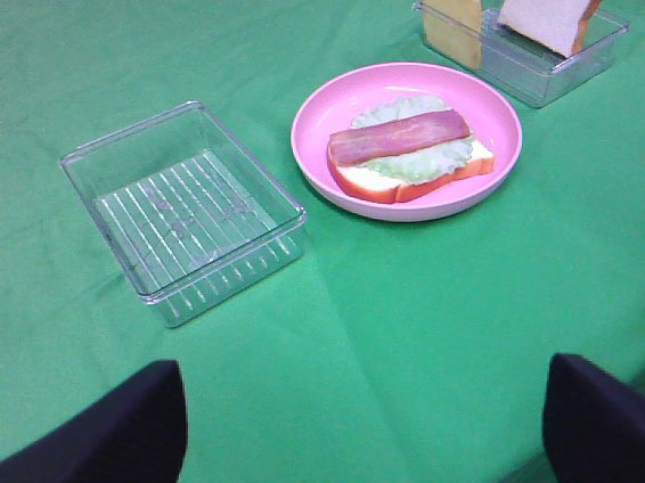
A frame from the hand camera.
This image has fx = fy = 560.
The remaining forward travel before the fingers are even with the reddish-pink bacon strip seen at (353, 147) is 40.5 centimetres.
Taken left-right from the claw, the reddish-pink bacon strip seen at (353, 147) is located 0.2 centimetres left.
